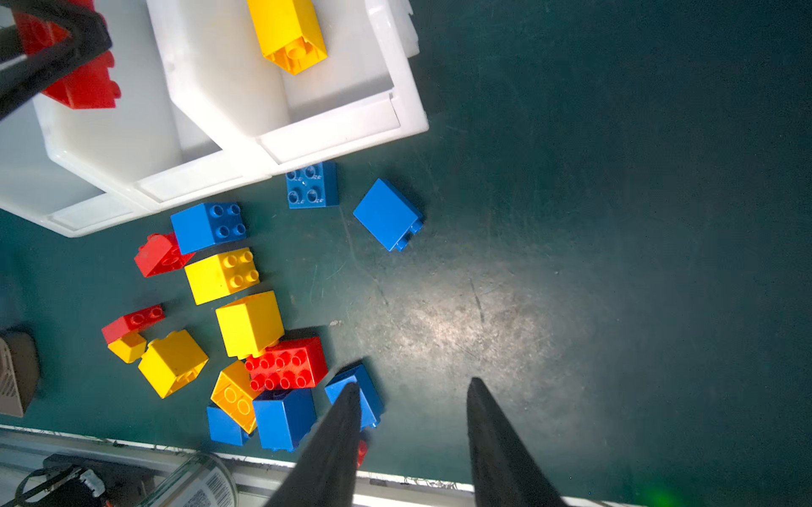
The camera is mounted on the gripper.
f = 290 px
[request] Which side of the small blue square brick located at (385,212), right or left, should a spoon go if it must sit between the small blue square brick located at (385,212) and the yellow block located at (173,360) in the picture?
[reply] left
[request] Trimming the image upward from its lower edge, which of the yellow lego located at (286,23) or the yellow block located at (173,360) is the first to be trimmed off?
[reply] the yellow block
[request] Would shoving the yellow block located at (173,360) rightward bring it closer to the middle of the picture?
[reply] yes
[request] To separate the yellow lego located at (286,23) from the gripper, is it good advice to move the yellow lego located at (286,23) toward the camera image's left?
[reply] yes
